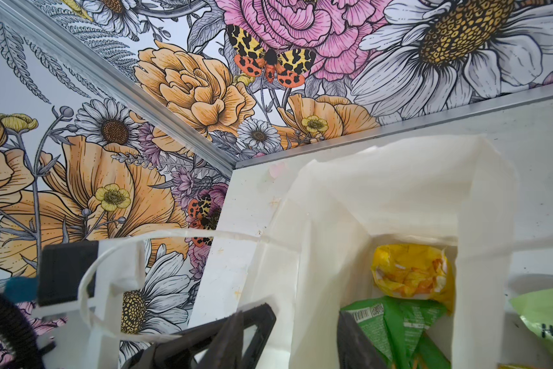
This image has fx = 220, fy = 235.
(1) If the robot turns its camera a little to the left, does the yellow packet near (408,270) move toward the middle of the view?
Solution: no
(2) If this photo were mirrored horizontally, on which side of the yellow packet near (408,270) would the gripper appear, right or left?
Solution: right
(3) Sweeping your gaze up the frame from its lower edge, which would you notice first, the yellow packet near (408,270) or the green packet near (402,331)?
Solution: the green packet
(4) When listing objects in order starting from the image's right edge, does the green packet near (402,331) come after or before the gripper?
Solution: before
